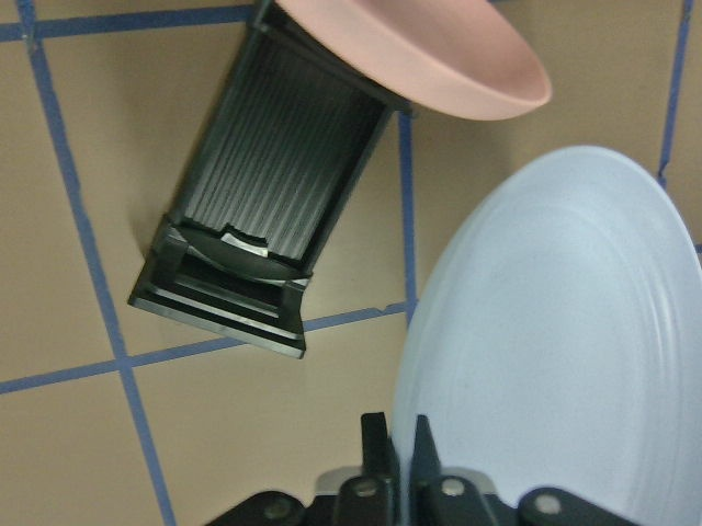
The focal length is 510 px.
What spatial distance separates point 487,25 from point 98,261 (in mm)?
307

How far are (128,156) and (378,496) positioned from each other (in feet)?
1.01

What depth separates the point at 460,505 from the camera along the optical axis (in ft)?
0.35

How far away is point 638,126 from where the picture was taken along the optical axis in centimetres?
43.8

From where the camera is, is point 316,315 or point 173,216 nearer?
point 173,216

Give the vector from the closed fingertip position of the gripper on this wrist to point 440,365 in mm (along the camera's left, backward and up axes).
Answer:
(-24, -56, 15)

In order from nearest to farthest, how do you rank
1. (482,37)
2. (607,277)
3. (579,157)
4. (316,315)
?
1. (579,157)
2. (607,277)
3. (482,37)
4. (316,315)

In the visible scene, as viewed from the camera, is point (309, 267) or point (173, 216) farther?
point (309, 267)

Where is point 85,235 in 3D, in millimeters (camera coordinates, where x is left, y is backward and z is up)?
(187, -353, 21)

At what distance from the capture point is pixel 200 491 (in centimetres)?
44.9

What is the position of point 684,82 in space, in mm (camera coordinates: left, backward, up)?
(-284, -434, 157)

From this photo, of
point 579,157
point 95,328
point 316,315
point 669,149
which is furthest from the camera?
point 669,149

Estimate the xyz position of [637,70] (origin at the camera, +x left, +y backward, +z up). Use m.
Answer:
(-0.234, -0.419, 0.161)

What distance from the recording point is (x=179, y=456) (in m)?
0.43

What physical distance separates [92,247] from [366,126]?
211 millimetres

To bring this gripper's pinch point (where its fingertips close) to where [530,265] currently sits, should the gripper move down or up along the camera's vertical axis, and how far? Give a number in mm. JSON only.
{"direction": "up", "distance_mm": 57}

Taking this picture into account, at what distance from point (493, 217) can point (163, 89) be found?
0.24 metres

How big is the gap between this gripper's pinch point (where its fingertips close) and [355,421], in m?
0.32

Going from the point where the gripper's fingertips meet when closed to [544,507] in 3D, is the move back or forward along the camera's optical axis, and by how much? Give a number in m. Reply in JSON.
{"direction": "back", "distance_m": 0.056}

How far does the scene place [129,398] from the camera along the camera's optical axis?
0.40 m

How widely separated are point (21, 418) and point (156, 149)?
0.762 ft

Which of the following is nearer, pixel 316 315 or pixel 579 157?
pixel 579 157

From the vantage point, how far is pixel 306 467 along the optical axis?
46.9 centimetres

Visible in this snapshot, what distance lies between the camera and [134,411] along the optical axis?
16.08 inches

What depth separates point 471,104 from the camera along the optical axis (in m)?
0.21

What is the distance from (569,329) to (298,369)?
25.7 cm

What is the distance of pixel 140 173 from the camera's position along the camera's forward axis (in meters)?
0.35
